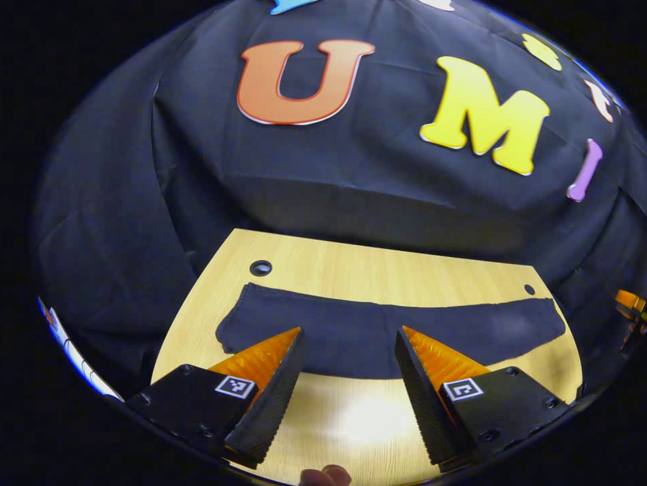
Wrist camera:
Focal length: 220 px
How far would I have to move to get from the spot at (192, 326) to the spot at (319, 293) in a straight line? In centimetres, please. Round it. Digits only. 30
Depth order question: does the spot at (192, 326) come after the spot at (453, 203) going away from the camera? No.
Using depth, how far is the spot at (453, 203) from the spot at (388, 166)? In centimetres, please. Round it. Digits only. 21
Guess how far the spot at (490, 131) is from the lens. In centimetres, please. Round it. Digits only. 35
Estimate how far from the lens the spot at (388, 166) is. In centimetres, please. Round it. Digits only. 46
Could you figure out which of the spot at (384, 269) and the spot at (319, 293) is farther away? spot at (384, 269)
